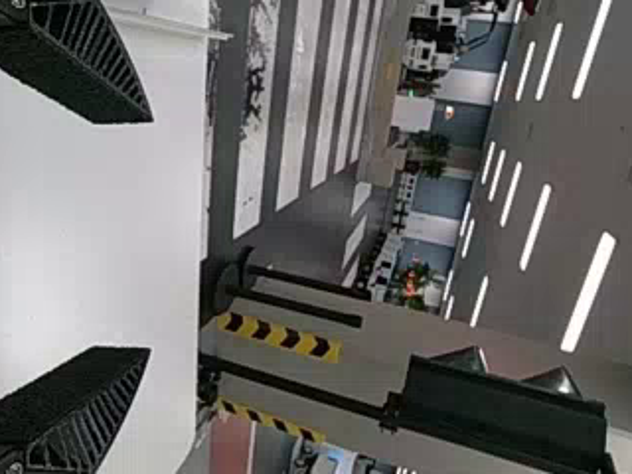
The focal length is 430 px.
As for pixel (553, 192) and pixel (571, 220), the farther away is pixel (553, 192).
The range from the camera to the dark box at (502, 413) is 1.64 m.
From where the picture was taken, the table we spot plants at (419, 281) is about 11.11 m away.
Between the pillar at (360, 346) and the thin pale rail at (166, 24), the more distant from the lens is the pillar.
